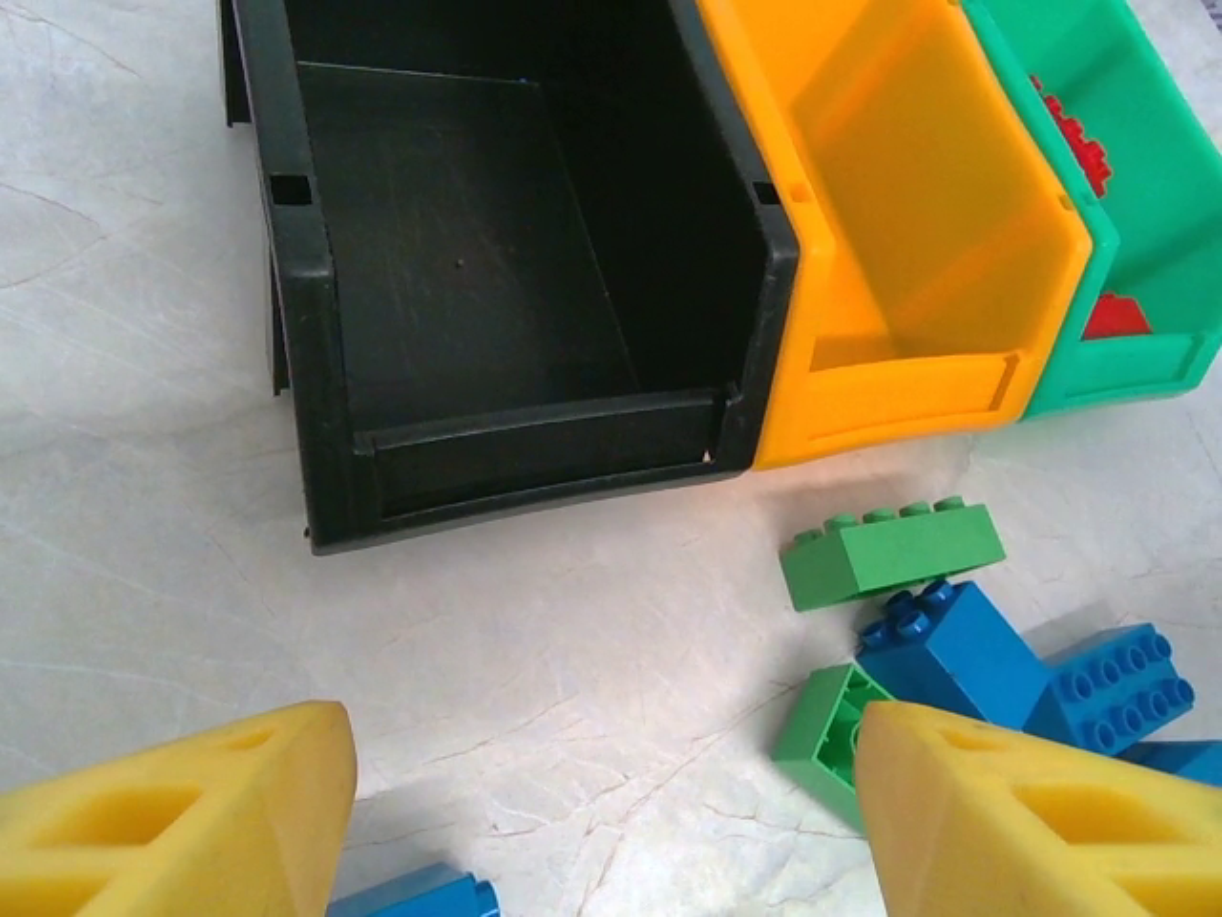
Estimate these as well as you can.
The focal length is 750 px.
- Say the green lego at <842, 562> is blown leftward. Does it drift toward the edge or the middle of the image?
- The middle.
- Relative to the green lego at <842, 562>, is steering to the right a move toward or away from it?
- Toward.
